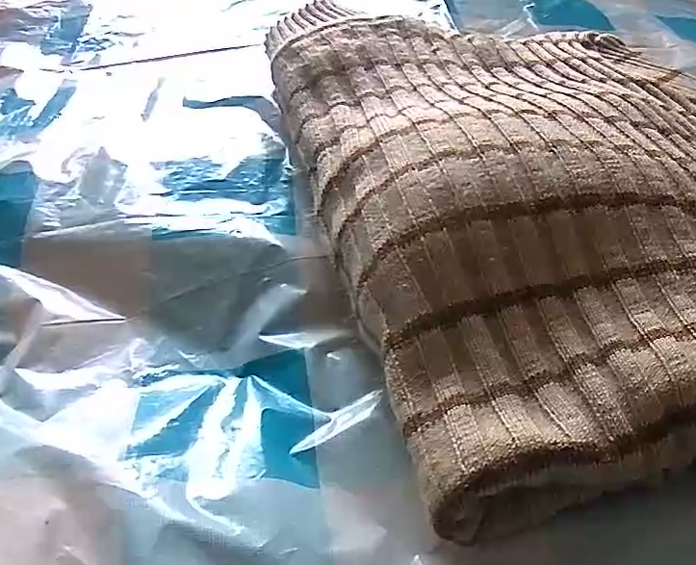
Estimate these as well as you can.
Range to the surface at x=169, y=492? 17.2 cm.
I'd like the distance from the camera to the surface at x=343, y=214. I'd estimate 22.9 cm.
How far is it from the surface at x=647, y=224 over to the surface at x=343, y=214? Around 9.3 cm, point to point.
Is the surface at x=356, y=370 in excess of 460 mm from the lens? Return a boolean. false
